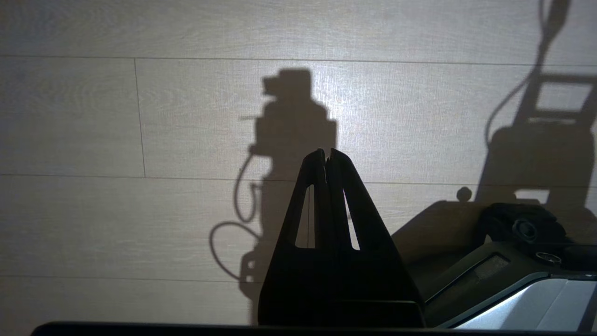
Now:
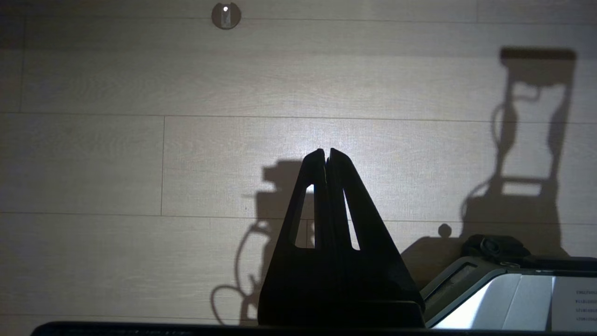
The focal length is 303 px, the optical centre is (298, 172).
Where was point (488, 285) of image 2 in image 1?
[525, 289]
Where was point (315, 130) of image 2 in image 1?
[319, 77]
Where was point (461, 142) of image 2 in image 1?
[497, 91]
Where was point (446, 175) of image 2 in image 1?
[473, 132]
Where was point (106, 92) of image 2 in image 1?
[56, 27]
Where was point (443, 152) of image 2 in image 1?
[474, 104]
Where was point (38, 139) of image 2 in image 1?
out of view
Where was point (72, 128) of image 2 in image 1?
[25, 74]
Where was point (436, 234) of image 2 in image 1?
[454, 198]
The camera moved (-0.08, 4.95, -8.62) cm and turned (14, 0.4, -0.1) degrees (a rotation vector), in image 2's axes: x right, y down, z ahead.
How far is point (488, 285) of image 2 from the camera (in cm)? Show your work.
Same point in image 1: (525, 289)
Lens distortion: small
Without the rotation = (525, 289) rotated by (-14, -0.4, 0.1) degrees = (553, 385)
Disparity in y = 385 - 285 = 100 px
Pixels from centre = 385 - 172 = 213 px
Depth = (focal length · move down - pixels from centre · move ahead) / disparity = (303 · 4.95 - 213 · (-8.62)) / 100 = (1499.85 - (-1836.06)) / 100 = 3335.91 / 100 = 33.4 cm
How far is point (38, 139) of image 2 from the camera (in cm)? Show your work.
Same point in image 1: out of view, so can't triangulate
Depth by eye ≈ 60.4 cm
